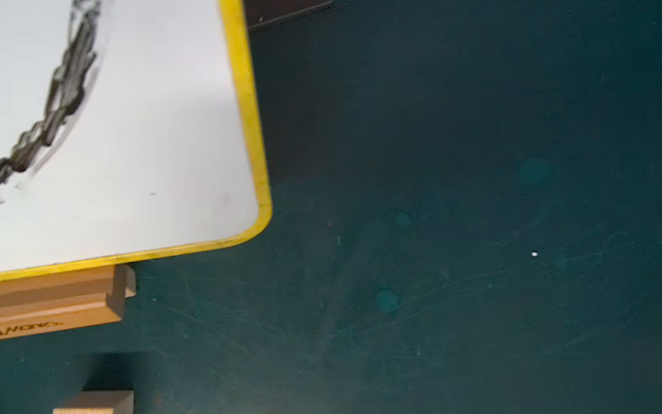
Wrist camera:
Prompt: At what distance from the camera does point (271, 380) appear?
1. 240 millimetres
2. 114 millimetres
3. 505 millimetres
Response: 1

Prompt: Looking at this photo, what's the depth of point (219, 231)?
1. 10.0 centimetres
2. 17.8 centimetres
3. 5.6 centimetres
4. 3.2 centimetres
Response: 2

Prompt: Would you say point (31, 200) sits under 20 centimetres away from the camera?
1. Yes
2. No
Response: 1

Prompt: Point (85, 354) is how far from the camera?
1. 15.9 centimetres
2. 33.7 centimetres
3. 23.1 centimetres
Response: 3

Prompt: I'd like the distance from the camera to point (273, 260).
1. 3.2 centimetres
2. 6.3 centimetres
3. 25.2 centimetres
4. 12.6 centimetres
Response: 3

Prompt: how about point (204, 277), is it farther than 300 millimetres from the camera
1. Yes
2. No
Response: 2

